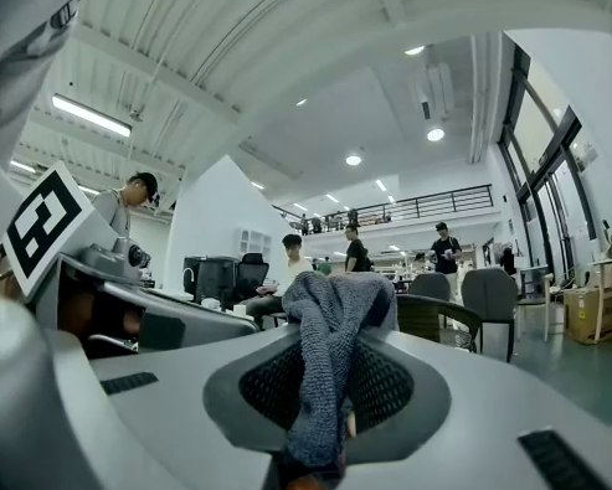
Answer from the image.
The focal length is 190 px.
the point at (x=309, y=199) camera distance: 24 feet
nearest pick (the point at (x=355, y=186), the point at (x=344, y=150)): The point at (x=344, y=150)
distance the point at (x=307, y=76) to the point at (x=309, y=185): 19 feet
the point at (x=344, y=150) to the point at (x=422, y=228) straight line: 12 feet
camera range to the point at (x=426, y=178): 17 feet
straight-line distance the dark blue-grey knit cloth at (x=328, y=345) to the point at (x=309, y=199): 24 feet
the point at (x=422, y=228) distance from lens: 17 feet
